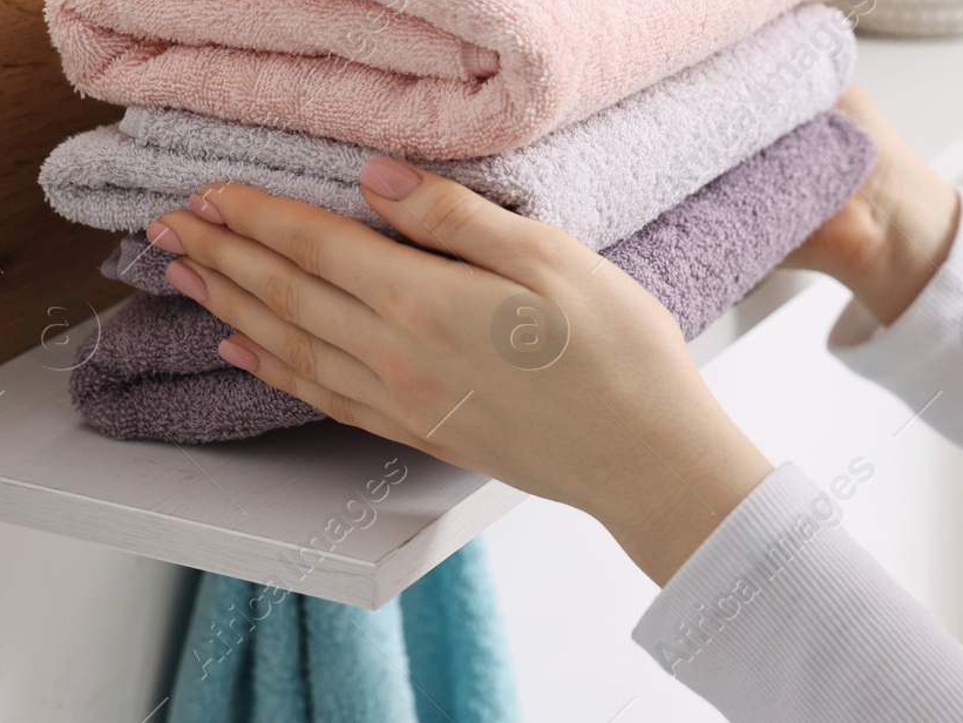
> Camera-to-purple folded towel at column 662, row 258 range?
29.7 in
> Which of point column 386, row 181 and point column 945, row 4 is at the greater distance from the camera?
point column 945, row 4
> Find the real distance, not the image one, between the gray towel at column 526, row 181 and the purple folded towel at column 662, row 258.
2.5 in
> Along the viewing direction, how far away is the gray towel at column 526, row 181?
27.9 in
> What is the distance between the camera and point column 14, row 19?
29.8 in
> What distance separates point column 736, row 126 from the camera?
30.8 in
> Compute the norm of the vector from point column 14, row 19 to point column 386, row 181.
5.5 in
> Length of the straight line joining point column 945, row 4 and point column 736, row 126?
10.6 in
